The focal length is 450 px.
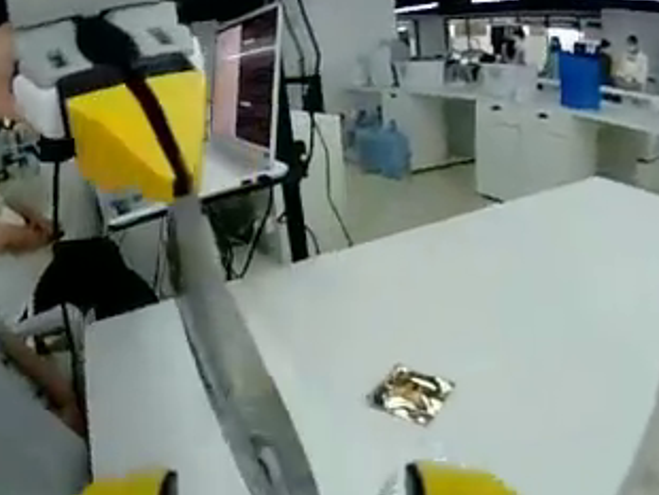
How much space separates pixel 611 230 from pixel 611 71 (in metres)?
4.608

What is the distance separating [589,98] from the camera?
238.6 centimetres

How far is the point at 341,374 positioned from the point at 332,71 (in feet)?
14.203

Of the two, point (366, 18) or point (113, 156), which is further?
point (366, 18)

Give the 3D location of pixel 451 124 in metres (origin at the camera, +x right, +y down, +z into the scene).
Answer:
(1.105, -1.108, 3.808)

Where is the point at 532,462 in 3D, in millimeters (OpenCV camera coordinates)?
(161, 162, 292)

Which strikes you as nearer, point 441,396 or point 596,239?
point 441,396

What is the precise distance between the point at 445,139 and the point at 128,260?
9.968ft

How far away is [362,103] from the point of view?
4311 millimetres

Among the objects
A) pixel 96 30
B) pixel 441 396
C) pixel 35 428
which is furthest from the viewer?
pixel 441 396

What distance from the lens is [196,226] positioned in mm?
106

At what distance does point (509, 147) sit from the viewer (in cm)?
274.3

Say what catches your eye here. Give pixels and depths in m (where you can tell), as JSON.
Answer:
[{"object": "white worktop", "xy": [551, 296], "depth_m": 0.511}, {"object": "flat sachet", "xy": [254, 423]}]

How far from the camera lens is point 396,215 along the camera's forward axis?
2.890 meters

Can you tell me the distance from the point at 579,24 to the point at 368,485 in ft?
19.710

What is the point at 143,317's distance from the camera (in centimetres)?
54.4

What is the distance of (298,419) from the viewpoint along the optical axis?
1.198 feet

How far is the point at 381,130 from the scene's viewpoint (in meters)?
3.672
